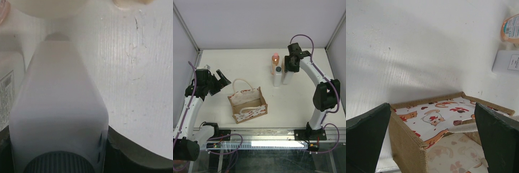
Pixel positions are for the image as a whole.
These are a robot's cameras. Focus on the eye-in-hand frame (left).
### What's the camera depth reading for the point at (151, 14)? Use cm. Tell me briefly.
About 25 centimetres from the camera.

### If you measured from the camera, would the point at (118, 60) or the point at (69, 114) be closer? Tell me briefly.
It looks like the point at (69, 114) is nearer.

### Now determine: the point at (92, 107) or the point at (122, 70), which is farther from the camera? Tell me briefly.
The point at (122, 70) lies farther out.

